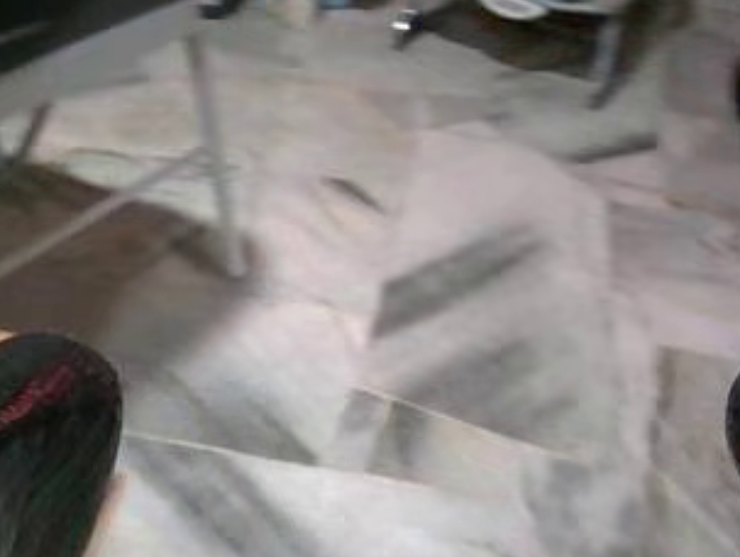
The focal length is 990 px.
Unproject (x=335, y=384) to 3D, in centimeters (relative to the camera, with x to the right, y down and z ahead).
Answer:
(-4.1, 12.6, 115.6)

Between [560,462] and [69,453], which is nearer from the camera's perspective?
[69,453]

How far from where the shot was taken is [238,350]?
1.177 metres

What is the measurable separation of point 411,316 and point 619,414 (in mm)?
285

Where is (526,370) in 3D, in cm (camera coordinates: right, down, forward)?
(19.3, 11.4, 121.8)

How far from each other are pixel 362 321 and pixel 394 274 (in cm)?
10.8

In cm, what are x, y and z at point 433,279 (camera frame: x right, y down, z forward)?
(8.5, 0.3, 132.9)

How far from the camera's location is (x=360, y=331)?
1231 millimetres

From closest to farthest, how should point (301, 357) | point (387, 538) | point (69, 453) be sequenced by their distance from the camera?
1. point (69, 453)
2. point (387, 538)
3. point (301, 357)

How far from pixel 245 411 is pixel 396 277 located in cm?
32.0

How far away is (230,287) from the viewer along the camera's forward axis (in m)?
1.263

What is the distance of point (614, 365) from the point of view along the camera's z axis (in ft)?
4.092

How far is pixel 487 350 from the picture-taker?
123.5 centimetres

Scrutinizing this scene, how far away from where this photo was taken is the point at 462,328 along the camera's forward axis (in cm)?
126.1

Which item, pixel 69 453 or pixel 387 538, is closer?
pixel 69 453

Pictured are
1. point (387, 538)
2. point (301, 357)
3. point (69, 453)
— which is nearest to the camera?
point (69, 453)

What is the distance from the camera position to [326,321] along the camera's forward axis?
123.8 centimetres

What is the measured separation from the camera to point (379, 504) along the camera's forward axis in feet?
3.388

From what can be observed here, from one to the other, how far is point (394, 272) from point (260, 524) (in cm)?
44.7

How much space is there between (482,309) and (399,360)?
157 millimetres

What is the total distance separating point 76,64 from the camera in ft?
3.068

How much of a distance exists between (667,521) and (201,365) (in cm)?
55.7
